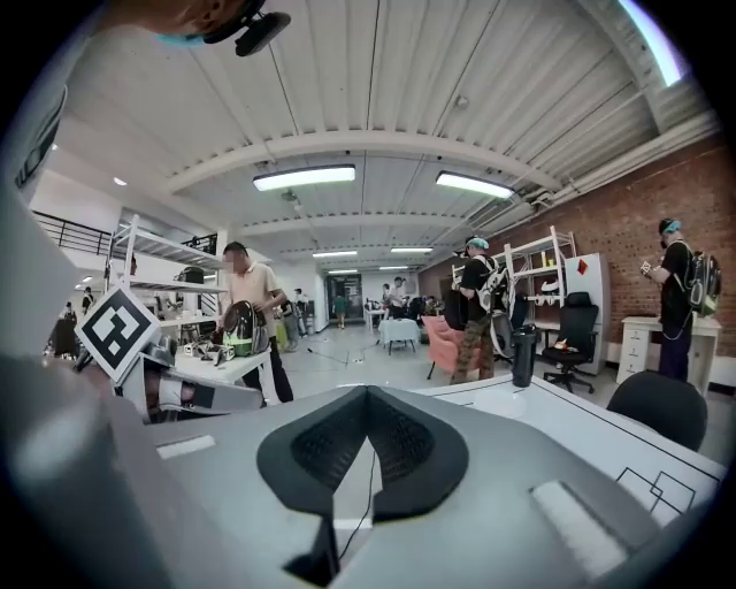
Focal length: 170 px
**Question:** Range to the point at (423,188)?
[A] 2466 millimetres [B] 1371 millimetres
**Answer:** A

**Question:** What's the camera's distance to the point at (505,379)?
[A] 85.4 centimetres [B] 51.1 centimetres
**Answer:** B

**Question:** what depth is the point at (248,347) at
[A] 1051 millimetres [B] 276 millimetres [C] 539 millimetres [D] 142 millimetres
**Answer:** A

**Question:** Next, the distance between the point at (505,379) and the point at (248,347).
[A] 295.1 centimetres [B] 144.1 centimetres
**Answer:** B

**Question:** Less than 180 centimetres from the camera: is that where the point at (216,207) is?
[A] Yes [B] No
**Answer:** B

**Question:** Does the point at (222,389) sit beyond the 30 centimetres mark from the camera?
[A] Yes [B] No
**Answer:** B

